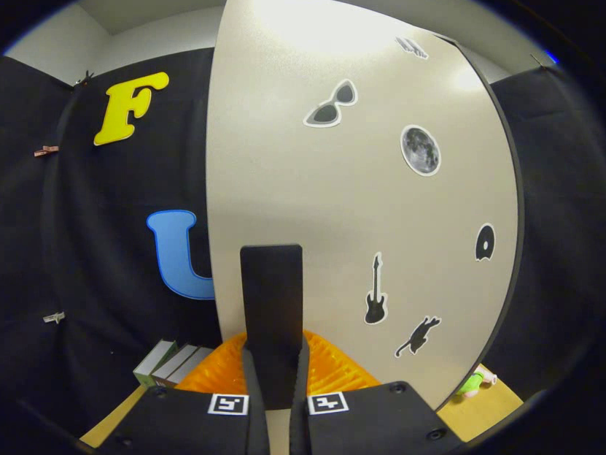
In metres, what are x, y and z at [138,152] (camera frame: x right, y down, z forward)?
(-0.487, -0.266, 0.564)

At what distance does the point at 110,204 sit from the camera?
55.8 centimetres

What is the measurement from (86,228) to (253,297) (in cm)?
78.3

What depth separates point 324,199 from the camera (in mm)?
164

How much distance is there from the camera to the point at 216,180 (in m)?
0.146

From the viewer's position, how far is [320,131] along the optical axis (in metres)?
0.160

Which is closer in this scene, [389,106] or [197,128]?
[389,106]

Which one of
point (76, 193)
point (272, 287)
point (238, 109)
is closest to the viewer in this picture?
point (272, 287)

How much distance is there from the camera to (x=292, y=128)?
15.6 centimetres

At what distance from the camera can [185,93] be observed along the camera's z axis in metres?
0.573

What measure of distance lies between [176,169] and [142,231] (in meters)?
0.228

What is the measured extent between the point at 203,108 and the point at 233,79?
1.891 ft

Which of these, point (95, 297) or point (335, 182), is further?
point (95, 297)

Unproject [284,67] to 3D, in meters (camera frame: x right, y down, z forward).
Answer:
(-0.011, -0.148, 0.152)

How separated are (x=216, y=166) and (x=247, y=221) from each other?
0.047 m

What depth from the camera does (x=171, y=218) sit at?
590 mm

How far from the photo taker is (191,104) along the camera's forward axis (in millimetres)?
580
